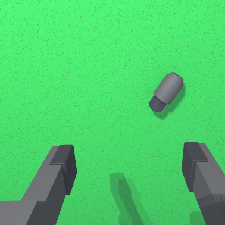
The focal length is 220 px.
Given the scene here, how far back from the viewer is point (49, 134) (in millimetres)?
260

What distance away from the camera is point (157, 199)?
0.288 m

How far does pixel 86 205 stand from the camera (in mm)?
301

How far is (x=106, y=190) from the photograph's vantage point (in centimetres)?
28.8

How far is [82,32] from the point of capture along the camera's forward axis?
8.36 inches

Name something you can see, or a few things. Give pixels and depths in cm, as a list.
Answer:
- plug (166, 92): 20.7 cm

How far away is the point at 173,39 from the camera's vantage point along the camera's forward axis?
20.7cm

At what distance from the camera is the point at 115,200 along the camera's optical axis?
293 millimetres

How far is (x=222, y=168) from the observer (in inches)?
10.28

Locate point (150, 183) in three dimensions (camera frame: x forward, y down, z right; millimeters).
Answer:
(278, 92, 50)
